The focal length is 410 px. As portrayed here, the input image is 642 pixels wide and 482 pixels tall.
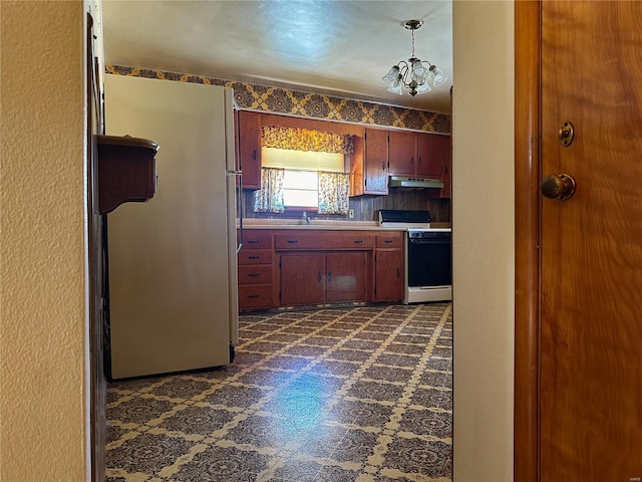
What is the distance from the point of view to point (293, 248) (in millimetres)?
4242

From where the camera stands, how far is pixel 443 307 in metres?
4.53

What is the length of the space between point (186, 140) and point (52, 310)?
1.94m

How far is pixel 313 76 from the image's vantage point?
430 centimetres

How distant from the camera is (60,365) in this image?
23.0 inches

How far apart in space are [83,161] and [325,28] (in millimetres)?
3065

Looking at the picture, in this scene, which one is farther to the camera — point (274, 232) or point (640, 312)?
point (274, 232)

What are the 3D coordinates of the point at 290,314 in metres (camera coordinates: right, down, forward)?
(-0.31, 0.74, 4.15)

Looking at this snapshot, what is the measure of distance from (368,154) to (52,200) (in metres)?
4.58

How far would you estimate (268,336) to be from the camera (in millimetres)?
3225

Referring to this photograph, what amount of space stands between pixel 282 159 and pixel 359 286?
172 cm

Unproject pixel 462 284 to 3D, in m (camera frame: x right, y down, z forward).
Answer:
(0.36, 0.11, 1.04)

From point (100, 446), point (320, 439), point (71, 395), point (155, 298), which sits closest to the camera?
point (71, 395)

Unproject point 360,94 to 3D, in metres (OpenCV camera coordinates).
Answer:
(0.46, -1.71, 4.85)

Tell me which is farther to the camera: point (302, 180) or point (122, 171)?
point (302, 180)

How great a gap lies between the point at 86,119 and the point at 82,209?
159 millimetres

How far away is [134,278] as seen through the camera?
7.43 feet

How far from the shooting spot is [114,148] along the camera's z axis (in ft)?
4.23

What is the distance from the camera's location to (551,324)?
778mm

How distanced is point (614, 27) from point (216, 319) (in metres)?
2.22

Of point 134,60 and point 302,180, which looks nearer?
point 134,60

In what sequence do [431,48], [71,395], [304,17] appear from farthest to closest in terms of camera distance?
[431,48] → [304,17] → [71,395]

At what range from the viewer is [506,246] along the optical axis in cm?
90
